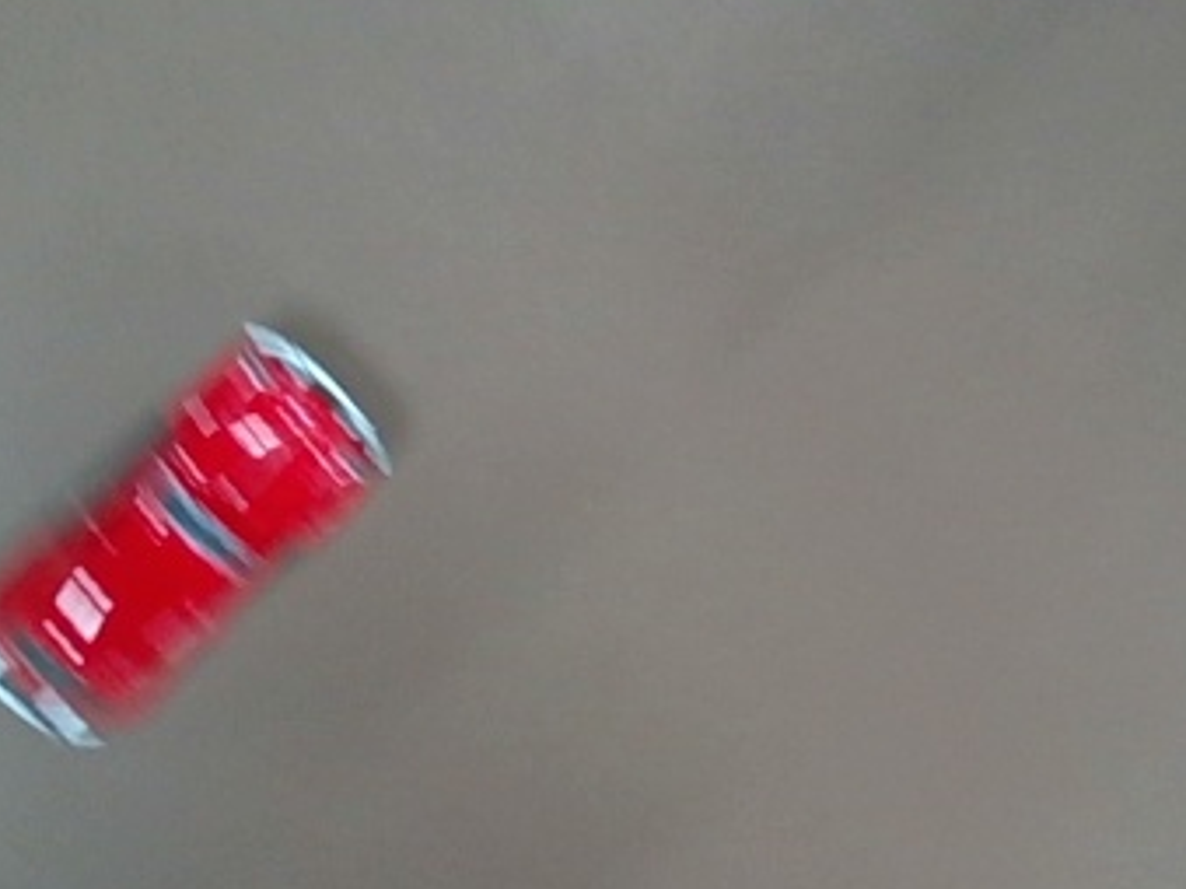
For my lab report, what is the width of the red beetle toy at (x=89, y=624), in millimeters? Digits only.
41
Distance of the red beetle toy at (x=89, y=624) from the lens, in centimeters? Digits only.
33.0
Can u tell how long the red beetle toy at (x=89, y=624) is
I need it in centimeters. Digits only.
11.9
